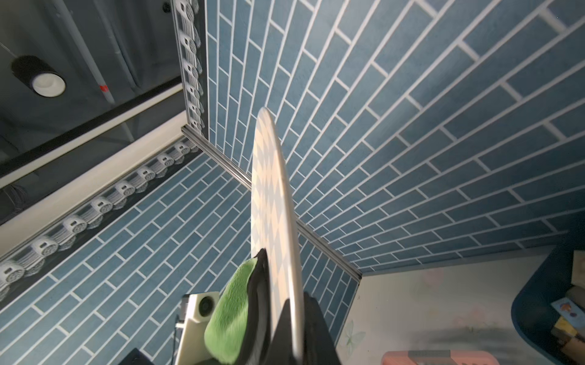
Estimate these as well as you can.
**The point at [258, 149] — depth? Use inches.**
7.0in, roughly.

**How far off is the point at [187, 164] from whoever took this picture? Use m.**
0.795m from the camera.

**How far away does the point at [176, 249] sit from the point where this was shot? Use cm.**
Its depth is about 67.6cm.

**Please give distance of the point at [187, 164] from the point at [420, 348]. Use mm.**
884mm

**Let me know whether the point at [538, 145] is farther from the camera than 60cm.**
No

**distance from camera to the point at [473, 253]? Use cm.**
Close to 50.7cm.

